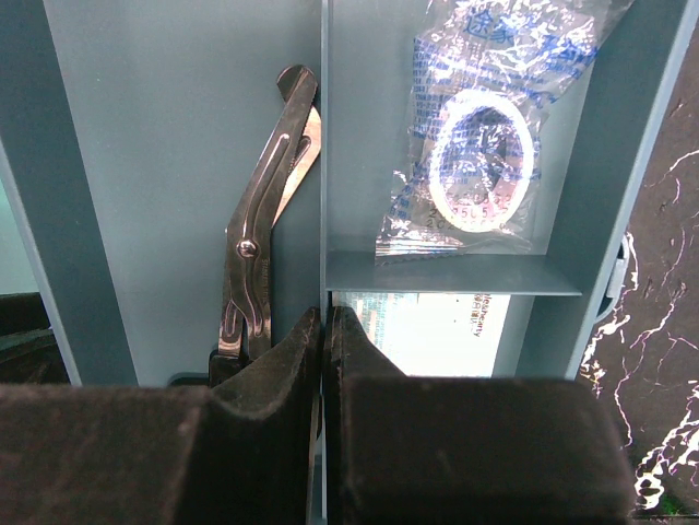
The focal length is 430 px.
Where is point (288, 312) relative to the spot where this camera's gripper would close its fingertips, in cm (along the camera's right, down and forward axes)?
(-1.4, 0.0, 0.7)

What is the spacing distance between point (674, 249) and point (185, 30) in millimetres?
313

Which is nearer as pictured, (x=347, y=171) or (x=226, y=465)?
(x=226, y=465)

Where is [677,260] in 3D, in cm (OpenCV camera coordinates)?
(22.0, -0.4, 28.5)

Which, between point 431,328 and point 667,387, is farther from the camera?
point 667,387

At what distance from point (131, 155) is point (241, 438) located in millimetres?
119

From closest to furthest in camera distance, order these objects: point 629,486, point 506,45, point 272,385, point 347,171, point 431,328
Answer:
point 629,486
point 272,385
point 506,45
point 347,171
point 431,328

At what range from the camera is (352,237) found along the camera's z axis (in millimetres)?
143

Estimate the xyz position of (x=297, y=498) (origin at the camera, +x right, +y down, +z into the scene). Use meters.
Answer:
(-0.010, 0.044, 0.082)

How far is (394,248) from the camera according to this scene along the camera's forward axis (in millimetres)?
138

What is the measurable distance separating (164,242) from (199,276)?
0.017 metres

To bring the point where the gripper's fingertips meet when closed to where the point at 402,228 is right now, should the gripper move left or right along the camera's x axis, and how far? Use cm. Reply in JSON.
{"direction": "right", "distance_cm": 2.5}

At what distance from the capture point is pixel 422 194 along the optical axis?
0.133 metres

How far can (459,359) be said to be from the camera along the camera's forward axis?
166 millimetres

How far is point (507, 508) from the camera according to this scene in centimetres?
2.8

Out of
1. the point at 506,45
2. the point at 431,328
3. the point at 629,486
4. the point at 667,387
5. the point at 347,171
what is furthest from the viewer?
the point at 667,387

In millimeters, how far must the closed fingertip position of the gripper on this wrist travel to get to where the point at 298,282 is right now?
15

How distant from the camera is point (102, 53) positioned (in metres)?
0.123

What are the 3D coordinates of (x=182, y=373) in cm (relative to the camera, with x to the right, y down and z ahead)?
(-6.8, 4.3, 17.3)

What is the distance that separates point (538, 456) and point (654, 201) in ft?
0.999

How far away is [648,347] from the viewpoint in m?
0.312

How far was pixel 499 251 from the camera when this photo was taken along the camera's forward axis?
5.73 inches

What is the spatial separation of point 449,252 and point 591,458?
114 mm

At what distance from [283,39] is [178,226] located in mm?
69

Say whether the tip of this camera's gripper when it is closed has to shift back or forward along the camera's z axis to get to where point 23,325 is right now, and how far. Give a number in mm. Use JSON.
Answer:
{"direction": "forward", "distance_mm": 34}

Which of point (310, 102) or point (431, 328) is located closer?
point (310, 102)

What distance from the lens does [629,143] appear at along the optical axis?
0.391 ft
